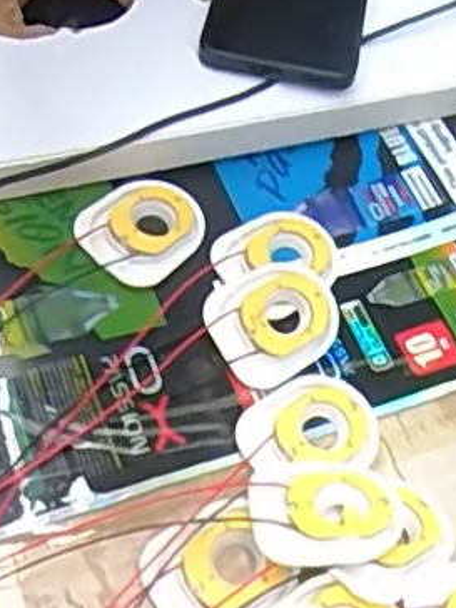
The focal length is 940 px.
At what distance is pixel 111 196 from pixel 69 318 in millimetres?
67

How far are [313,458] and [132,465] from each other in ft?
0.239

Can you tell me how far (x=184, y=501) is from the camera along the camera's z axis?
0.370 meters

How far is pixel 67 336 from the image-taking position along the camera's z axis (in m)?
0.407

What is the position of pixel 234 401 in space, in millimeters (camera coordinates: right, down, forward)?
(3, 42, 403)

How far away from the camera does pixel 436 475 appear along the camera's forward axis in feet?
1.307

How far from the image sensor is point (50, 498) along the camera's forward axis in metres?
0.368

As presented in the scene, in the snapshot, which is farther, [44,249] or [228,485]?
[44,249]

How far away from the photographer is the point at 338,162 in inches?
18.96

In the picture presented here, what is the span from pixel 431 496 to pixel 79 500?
0.142 meters

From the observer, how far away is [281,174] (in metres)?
0.474

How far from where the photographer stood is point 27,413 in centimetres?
38.6

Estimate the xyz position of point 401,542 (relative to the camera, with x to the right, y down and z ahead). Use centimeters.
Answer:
(6.6, 9.0, 36.0)

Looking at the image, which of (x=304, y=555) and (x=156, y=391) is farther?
(x=156, y=391)

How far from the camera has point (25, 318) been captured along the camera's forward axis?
1.333 feet

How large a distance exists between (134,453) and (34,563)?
58mm

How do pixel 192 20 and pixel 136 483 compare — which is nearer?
pixel 136 483

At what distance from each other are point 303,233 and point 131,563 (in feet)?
0.563

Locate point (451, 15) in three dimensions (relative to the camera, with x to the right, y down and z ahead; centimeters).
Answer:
(12.2, -15.7, 50.2)

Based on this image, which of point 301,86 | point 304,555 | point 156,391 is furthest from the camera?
point 301,86

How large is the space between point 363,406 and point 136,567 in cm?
11.6

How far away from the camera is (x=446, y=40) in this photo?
49.6 cm

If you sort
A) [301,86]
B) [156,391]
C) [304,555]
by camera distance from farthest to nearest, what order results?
1. [301,86]
2. [156,391]
3. [304,555]
